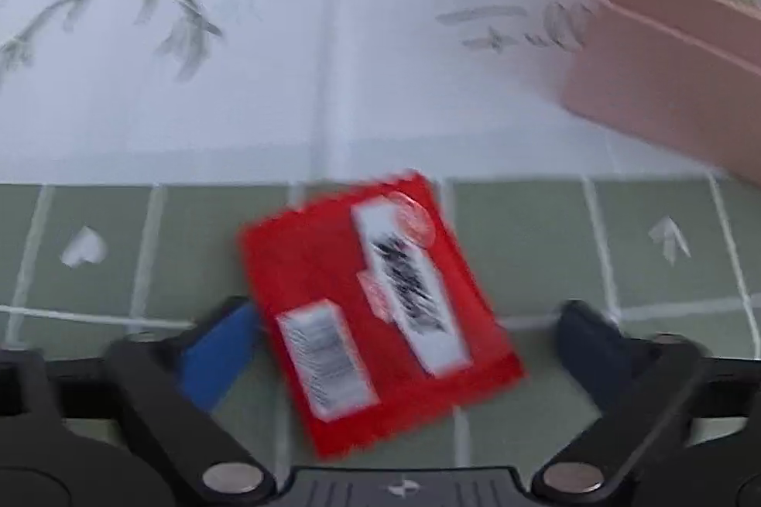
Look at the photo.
Does a 8 cm opening suffice to grasp the red snack packet @ (x=380, y=322) across its width?
[A] No [B] Yes

B

Where along the depth axis is the pink box @ (x=677, y=67), counting from the camera?
[A] 16.6 cm [B] 10.7 cm

A

How long would a straight line from the pink box @ (x=677, y=67) to the red snack packet @ (x=380, y=322) be?
[A] 18.3 cm [B] 11.9 cm [C] 28.1 cm [D] 43.3 cm

B

